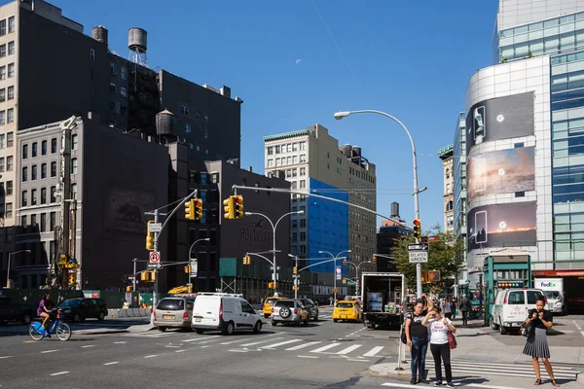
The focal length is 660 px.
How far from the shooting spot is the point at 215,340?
26625mm

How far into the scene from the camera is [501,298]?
33.8m

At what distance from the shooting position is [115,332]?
32.1 m

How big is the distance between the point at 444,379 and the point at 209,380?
5.46 meters

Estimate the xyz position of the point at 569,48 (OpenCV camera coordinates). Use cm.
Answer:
(3199, -1686, 7612)

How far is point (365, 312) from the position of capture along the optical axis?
131ft

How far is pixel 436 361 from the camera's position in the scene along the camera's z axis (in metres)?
14.5

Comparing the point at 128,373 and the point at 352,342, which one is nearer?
the point at 128,373

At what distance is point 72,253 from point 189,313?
159ft

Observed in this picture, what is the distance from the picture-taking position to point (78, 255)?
261 ft

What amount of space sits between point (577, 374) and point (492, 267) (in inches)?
936

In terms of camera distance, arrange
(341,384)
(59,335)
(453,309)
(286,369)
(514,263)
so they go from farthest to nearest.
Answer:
1. (453,309)
2. (514,263)
3. (59,335)
4. (286,369)
5. (341,384)

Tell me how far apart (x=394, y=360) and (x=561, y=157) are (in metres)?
57.9

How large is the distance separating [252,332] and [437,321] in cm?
2039

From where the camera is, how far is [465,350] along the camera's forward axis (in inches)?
955

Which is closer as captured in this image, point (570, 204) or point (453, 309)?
point (453, 309)

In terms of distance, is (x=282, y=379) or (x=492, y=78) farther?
(x=492, y=78)

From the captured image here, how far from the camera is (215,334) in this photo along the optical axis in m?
31.0

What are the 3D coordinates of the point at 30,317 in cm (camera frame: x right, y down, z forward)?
(-1637, 771, 4144)

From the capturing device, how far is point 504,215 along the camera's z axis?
238ft

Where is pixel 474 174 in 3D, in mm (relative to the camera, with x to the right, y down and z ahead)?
(20782, -2272, 75312)

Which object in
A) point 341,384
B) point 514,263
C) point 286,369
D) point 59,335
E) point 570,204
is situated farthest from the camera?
point 570,204

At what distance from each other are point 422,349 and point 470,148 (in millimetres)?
65824
